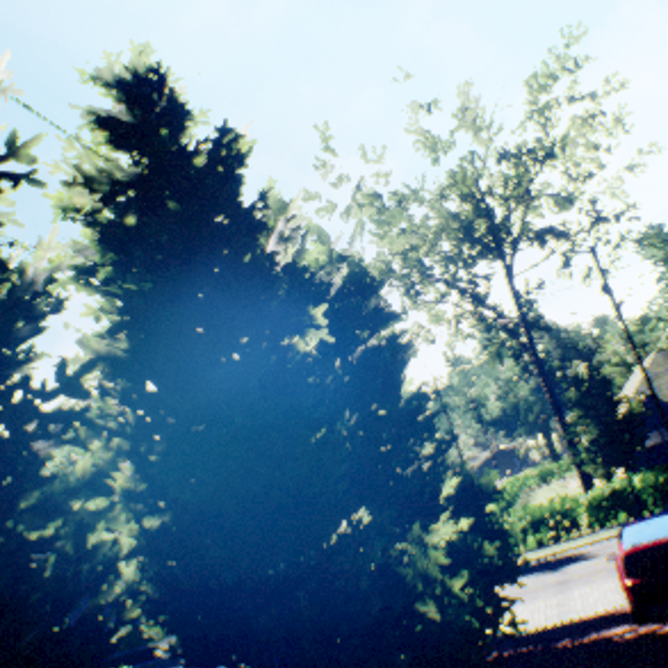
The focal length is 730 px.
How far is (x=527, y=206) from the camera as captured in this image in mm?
37671

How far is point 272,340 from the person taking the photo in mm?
10526

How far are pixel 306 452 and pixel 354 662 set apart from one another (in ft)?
9.52

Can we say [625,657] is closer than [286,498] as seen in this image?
No

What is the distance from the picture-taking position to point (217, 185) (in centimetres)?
1079

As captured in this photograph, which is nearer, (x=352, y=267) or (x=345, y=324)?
(x=345, y=324)

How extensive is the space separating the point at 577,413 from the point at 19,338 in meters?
29.2

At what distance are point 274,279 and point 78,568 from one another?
612 centimetres

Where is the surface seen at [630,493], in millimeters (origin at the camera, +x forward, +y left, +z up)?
(34437, -13717, -7298)

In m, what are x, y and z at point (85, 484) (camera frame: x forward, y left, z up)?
(4.82, 1.61, -0.96)

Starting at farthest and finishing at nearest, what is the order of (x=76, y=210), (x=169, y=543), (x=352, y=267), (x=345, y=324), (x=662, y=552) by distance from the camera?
(x=352, y=267) → (x=345, y=324) → (x=662, y=552) → (x=76, y=210) → (x=169, y=543)

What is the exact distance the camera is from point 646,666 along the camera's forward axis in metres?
9.41

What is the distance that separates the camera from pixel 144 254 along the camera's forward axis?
33.2 ft

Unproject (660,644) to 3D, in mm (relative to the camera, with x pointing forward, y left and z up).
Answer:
(10475, -4519, -4267)

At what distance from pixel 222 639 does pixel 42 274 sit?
20.6 ft

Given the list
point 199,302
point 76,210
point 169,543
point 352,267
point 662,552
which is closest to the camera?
point 169,543

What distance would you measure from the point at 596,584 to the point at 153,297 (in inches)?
750

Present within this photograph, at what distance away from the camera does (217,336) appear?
10.6m

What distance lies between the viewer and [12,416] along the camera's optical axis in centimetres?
469

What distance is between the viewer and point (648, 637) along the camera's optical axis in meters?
11.3

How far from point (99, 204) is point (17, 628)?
716 cm

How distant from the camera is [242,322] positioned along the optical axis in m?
10.4

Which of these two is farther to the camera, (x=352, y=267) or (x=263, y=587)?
(x=352, y=267)
